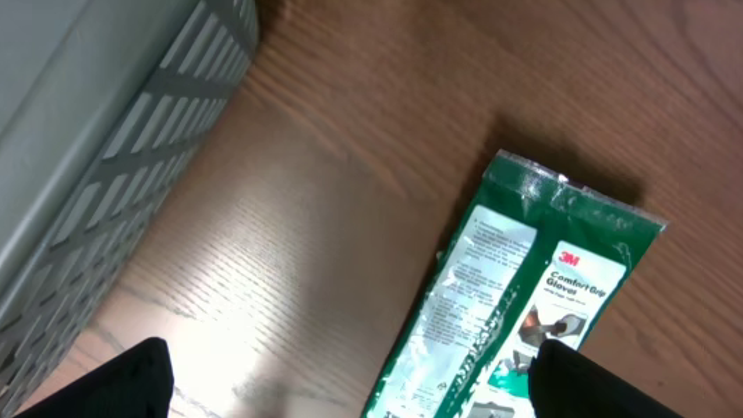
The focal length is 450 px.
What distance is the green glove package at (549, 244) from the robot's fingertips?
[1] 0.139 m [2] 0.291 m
[2]

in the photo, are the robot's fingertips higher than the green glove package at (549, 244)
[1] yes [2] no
[2]

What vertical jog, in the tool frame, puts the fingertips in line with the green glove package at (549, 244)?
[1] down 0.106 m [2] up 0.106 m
[1]

